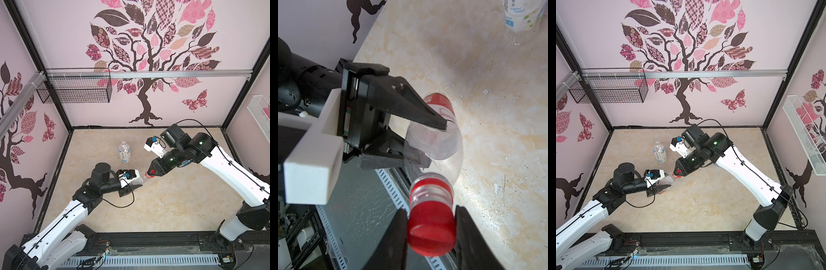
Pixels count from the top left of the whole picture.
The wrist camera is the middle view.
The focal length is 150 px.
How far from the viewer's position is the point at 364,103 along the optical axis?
0.477 ft

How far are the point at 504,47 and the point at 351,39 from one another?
54.9 centimetres

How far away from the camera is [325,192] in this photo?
0.094 metres

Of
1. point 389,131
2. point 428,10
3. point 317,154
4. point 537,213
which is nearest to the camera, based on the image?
point 317,154

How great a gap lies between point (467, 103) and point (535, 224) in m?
0.274

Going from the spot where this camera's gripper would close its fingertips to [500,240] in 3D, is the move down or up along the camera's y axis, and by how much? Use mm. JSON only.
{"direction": "down", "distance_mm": 165}

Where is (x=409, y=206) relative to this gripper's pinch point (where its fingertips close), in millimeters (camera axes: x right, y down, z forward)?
(-13, -6, 2)

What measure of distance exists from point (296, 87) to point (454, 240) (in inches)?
7.63

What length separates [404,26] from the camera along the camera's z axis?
458 mm

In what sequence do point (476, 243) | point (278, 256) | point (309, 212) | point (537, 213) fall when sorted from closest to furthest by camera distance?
point (476, 243) < point (537, 213) < point (309, 212) < point (278, 256)

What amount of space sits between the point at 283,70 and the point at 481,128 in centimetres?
33.6

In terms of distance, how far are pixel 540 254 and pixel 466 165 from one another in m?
0.208

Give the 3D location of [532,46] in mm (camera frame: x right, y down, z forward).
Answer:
(247, -171, 279)

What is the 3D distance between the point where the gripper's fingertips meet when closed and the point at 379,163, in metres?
0.094

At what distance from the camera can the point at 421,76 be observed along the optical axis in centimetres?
42.5

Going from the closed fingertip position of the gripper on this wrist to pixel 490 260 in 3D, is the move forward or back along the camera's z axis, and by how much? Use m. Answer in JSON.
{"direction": "back", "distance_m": 0.040}

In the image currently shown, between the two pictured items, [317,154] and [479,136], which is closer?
[317,154]

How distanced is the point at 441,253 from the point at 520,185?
0.294 m

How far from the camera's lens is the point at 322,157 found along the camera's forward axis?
3.55 inches

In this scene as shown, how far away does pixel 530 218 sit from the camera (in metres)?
0.284

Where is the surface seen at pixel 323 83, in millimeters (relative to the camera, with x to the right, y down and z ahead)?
(-91, -50, 167)

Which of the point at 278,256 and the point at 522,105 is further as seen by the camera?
the point at 278,256

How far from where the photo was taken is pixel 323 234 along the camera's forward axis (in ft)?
2.232

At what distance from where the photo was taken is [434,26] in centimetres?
40.2

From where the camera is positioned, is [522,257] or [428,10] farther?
[428,10]

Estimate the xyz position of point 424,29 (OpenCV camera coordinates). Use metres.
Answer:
(0.036, -0.280, 0.418)

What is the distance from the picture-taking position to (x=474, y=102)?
0.344 metres
